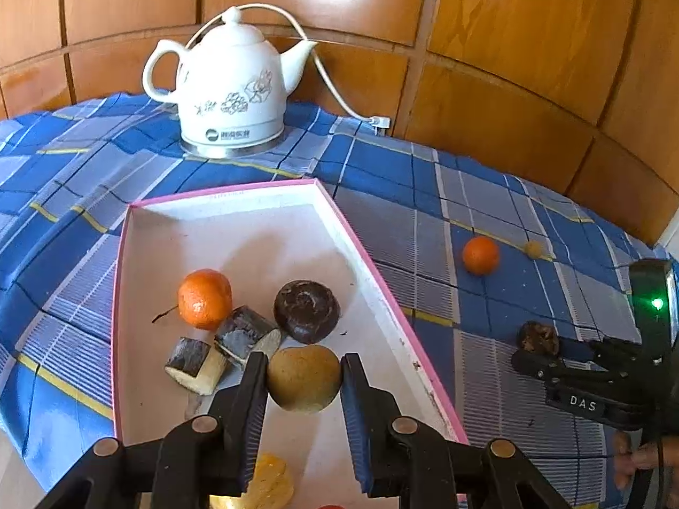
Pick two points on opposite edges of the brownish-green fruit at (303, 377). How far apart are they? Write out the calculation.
Actual size ≈ 2.3 cm
Edge pixels: (303, 346), (303, 411)
Size in the image = 411 − 346 = 65 px
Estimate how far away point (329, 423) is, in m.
0.189
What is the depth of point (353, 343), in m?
0.230
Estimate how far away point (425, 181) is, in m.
0.416
